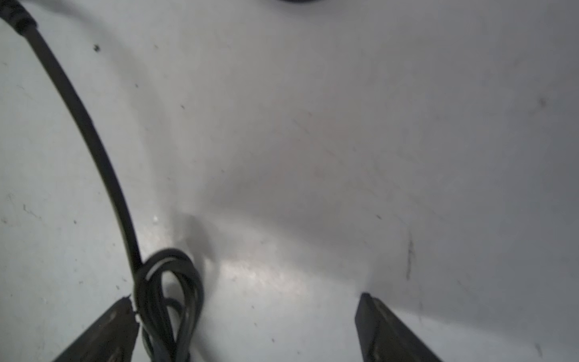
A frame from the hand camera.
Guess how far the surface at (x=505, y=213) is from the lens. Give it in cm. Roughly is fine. Roughly 10 centimetres
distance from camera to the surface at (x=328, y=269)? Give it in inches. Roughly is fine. Roughly 4 inches
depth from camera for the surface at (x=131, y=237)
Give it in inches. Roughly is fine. Roughly 4 inches
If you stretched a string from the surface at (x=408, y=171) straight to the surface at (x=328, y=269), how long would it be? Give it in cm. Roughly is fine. Roughly 4 centimetres
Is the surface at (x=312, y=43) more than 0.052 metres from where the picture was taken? Yes
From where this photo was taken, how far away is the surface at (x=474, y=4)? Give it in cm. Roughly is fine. Roughly 8 centimetres
